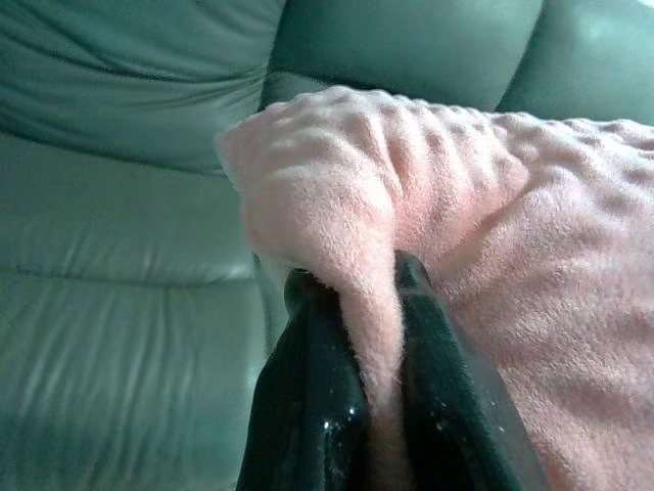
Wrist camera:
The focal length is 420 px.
**I want to know how far the surface at <539, 429> is from the camera.**
Looks like 72 mm.

**Would the surface at <150, 305> be farther from the viewpoint than the surface at <595, 40>?**
no

**Are the camera and the surface at <186, 442> separated by more than 340 mm?**
yes

**How far does the surface at <539, 429> sit from the surface at <608, 215>?**
Roughly 73 mm.

**distance camera the surface at <366, 391>**
Close to 59 mm.

**How far does the surface at <608, 215> lie from the point of view of this shot?**
116 mm or so.

**Compute the depth of the surface at <264, 154> in camera coordinates.**
I'd estimate 124 mm.

